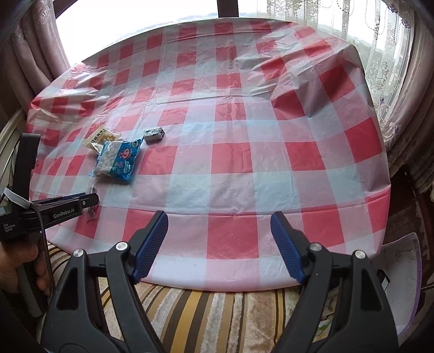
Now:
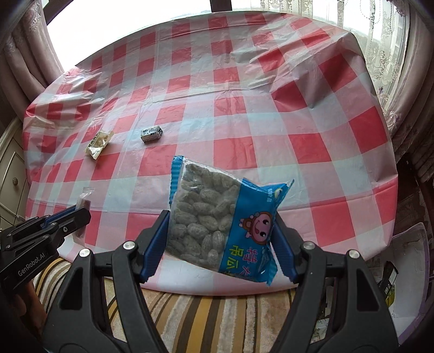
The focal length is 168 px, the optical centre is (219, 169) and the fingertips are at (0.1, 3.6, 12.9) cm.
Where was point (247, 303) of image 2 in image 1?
[234, 298]
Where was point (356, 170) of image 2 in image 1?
[349, 179]
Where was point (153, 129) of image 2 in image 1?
[155, 130]
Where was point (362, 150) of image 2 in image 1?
[356, 159]
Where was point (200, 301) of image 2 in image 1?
[190, 293]
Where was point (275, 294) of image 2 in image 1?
[263, 292]
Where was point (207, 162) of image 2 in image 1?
[205, 164]
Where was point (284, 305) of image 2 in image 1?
[270, 302]
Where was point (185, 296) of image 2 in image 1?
[176, 288]
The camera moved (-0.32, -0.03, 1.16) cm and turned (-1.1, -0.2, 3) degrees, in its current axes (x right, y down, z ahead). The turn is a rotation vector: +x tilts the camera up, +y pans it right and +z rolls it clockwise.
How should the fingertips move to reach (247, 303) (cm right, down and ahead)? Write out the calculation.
Same point in image 1: (234, 298)
Lens distortion: too large to triangulate
Depth ~ 11.6 cm
Right of the camera ~ 2.5 cm
Down from the camera ~ 12.4 cm
From the fingertips = (right, down, depth) - fingertips = (2.5, 12.4, 11.6) - (0.1, 3.6, 12.9) = (2.4, 8.8, -1.3) cm
Between the fingers? no
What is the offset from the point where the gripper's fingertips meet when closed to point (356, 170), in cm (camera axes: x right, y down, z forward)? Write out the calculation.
Same point in image 1: (349, 179)
Lens distortion: too large to triangulate
Depth ~ 18.1 cm
Right of the camera ~ 19.6 cm
Down from the camera ~ 0.2 cm
From the fingertips = (right, down, depth) - fingertips = (19.6, 0.2, 18.1) - (0.1, 3.6, 12.9) = (19.5, -3.4, 5.2) cm
Between the fingers? no
